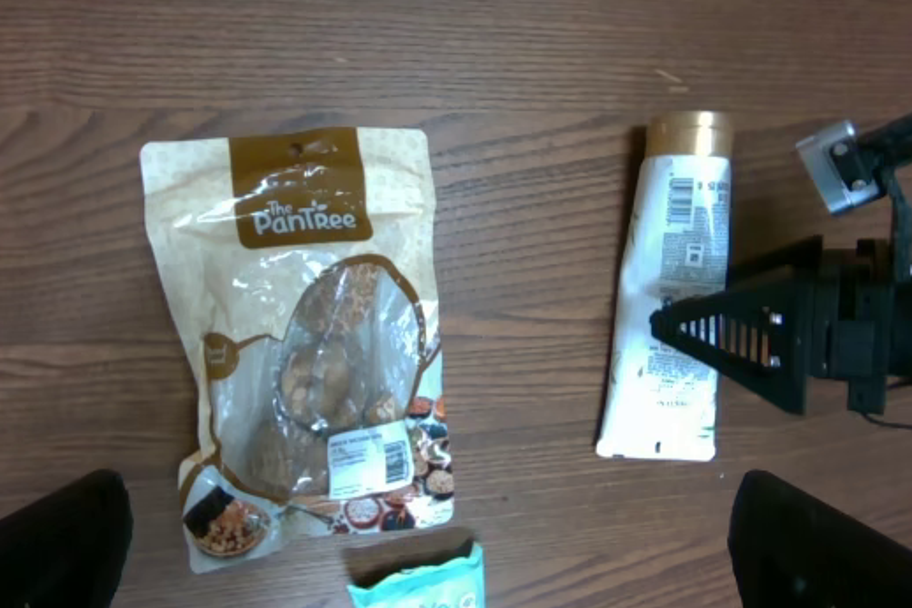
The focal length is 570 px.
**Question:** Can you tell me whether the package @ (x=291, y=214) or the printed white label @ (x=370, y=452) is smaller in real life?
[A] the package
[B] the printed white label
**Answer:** [B] the printed white label

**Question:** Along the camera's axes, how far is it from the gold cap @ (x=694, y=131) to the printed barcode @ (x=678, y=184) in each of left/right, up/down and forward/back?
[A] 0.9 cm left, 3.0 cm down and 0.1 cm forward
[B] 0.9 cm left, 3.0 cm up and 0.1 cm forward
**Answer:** [A] 0.9 cm left, 3.0 cm down and 0.1 cm forward

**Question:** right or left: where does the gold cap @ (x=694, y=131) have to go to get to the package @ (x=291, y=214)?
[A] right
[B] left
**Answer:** [B] left

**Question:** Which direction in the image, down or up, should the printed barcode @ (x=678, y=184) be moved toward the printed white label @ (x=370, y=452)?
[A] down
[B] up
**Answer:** [A] down

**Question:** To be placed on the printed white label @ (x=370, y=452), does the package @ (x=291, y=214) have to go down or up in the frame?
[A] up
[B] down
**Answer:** [B] down

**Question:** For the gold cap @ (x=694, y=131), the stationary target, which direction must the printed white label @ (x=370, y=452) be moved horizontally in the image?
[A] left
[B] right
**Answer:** [B] right

